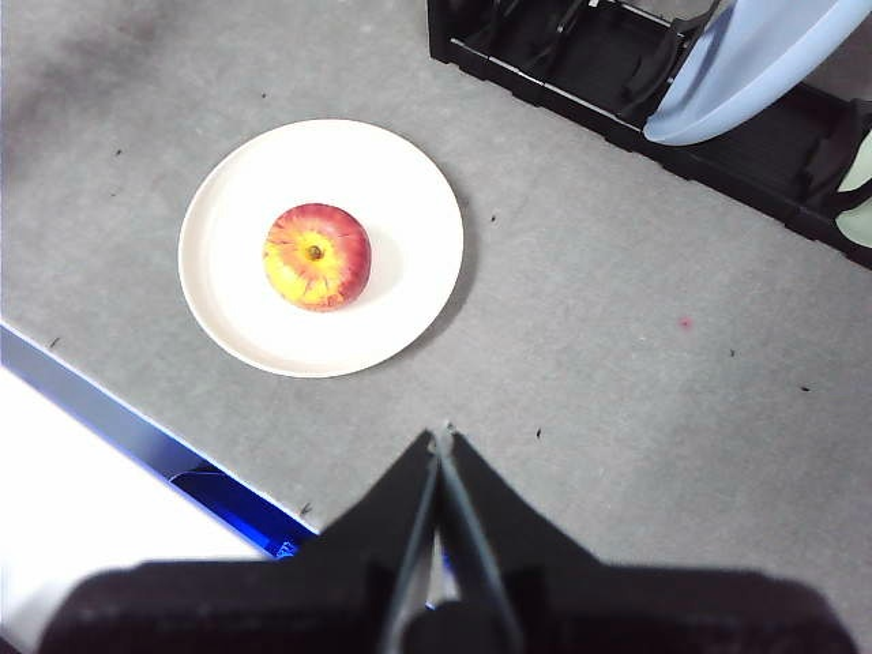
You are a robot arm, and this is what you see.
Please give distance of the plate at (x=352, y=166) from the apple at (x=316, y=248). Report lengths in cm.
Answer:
11.6
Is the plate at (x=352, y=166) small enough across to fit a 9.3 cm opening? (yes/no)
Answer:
No
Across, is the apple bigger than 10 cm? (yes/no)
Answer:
No
